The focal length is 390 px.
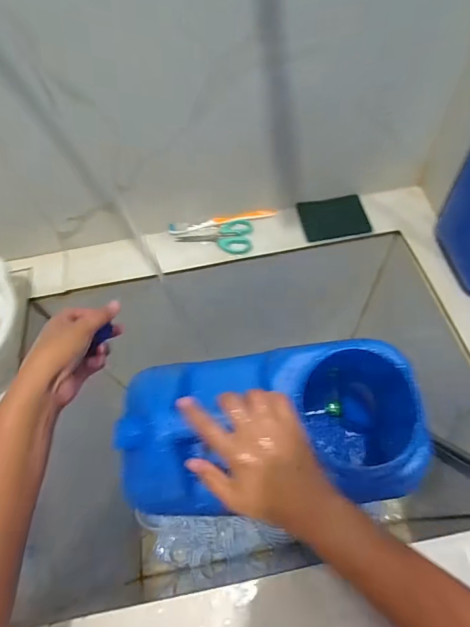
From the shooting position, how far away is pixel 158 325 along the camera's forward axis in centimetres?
66.9

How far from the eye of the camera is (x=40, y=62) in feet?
1.45

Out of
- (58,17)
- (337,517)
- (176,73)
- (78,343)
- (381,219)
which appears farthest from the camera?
(381,219)

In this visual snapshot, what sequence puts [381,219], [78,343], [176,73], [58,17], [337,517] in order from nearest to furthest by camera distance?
[337,517] → [78,343] → [58,17] → [176,73] → [381,219]

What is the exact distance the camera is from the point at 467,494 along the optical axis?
25.13 inches

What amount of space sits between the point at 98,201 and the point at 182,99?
7.80 inches

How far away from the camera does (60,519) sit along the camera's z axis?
1.705 ft

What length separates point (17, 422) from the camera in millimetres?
319

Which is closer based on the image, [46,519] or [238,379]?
[238,379]

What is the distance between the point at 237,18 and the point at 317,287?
413mm

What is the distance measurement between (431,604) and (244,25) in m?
0.57

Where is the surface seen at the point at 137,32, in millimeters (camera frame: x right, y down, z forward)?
(-111, -320, 447)

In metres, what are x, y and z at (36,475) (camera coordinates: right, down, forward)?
(-0.162, 0.132, 0.320)

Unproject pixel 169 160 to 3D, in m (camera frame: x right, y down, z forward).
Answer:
(-0.092, -0.216, 0.554)

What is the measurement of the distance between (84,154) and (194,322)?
0.30 metres

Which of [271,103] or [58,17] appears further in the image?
[271,103]

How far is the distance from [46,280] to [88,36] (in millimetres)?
346

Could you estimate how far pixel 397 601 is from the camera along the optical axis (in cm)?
29.4

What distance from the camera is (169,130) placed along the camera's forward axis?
524 mm

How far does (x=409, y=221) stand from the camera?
62.6 centimetres

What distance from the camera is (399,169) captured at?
65.8cm

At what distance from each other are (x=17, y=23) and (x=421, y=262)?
581mm
